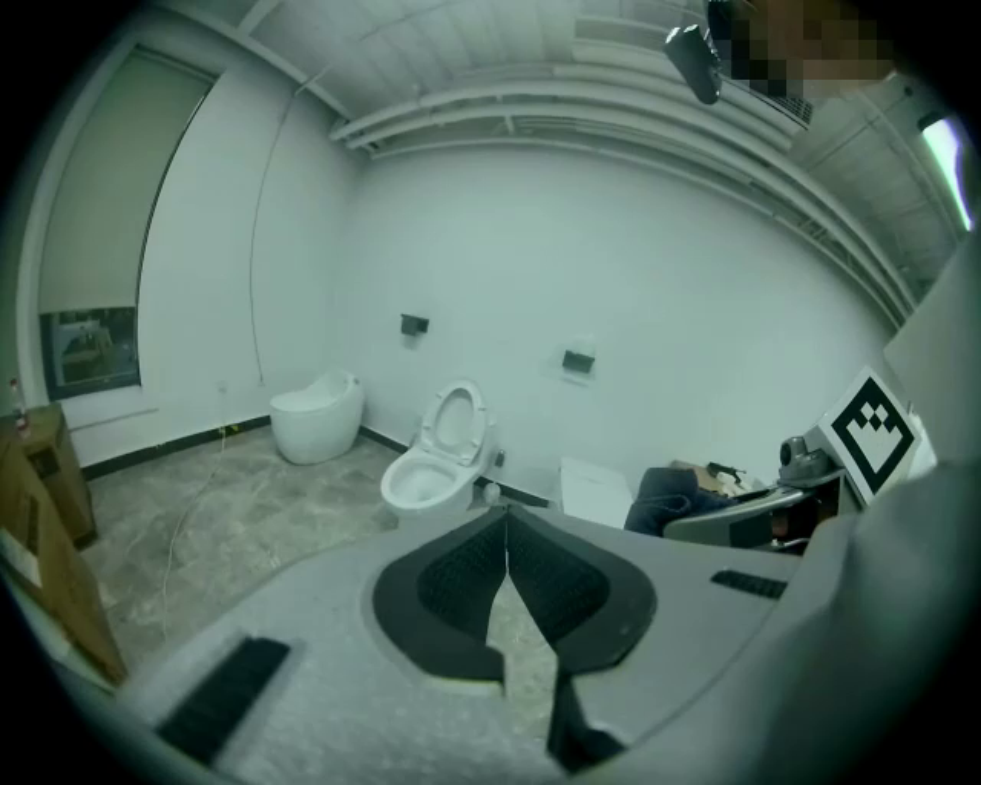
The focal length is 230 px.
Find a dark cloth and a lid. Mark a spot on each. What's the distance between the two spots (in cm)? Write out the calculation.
Dark cloth: at (669, 494), depth ≈ 13.8 cm
Lid: at (454, 423), depth ≈ 126.7 cm
Offset in the image plane ≈ 38.5 cm
Depth offset = 126.7 - 13.8 = 112.9 cm
Distance = √(offset in the image plane² + depth offset²) = √(38.5² + 112.9²) = 119.3 cm
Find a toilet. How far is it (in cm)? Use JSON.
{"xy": [431, 480], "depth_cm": 120.2}
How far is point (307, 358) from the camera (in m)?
1.76
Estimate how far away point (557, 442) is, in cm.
147.0
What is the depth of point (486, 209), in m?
1.34
